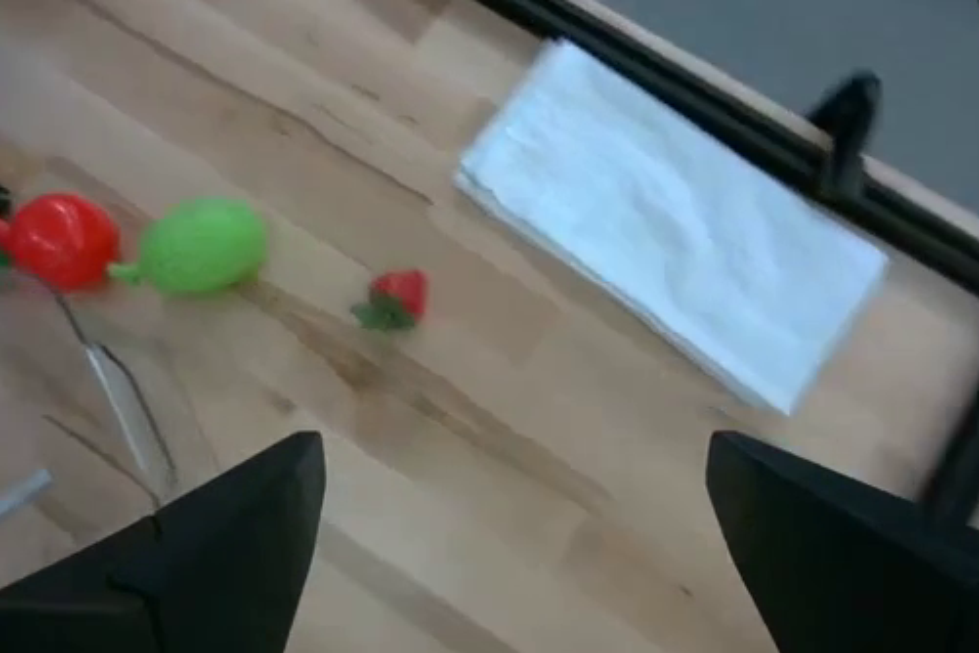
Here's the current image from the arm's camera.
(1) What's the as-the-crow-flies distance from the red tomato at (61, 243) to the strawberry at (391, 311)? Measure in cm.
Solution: 18cm
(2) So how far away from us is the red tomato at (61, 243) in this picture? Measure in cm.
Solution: 34cm
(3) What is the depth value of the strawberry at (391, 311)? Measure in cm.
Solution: 35cm
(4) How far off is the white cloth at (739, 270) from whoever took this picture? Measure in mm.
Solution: 371mm
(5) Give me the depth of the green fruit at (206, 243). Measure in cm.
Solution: 34cm
